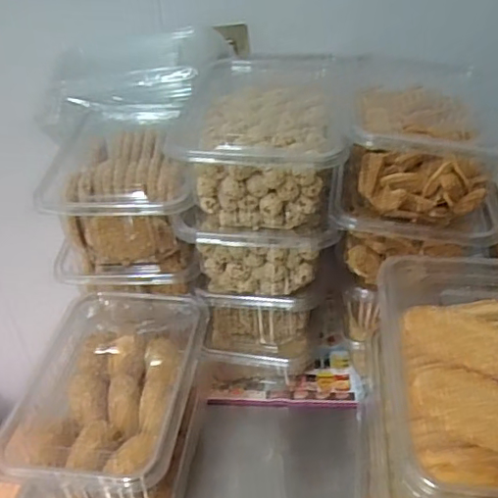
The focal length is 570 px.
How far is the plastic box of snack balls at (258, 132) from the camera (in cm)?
57.8
